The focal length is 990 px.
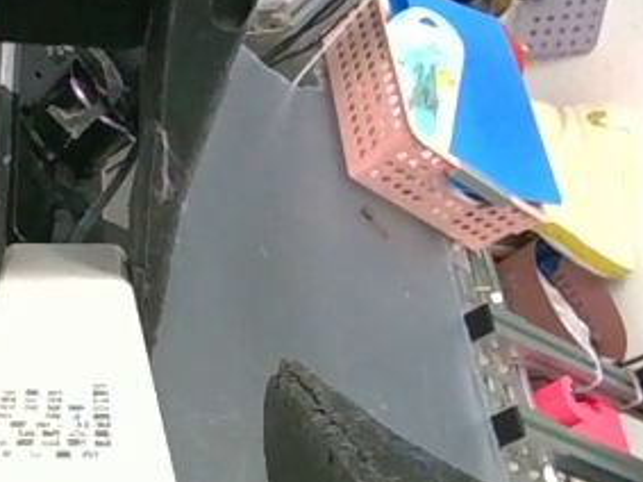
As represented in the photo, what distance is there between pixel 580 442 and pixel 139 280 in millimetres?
824

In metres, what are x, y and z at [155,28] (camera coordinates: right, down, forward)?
(-0.033, -0.042, 0.192)

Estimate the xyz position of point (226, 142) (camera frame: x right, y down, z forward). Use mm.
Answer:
(-82, -83, 826)

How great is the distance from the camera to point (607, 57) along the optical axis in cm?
292.5

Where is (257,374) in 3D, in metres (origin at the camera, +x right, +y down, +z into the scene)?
(-0.047, 0.094, 0.697)

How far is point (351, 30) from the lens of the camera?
101.3cm

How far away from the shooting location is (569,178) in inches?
104.20

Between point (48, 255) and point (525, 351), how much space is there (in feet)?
2.678

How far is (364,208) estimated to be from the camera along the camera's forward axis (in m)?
0.935

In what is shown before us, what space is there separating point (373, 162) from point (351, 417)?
819 mm

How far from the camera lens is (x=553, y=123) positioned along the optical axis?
107.98 inches

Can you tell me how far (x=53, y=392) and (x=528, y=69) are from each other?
3.070 meters

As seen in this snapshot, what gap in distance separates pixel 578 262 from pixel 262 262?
6.438 ft

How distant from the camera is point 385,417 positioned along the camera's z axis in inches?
30.98

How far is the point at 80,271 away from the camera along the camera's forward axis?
19.5 centimetres

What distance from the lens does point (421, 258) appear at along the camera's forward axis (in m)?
0.968

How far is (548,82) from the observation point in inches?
119.17

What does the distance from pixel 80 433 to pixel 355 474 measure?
0.118ft
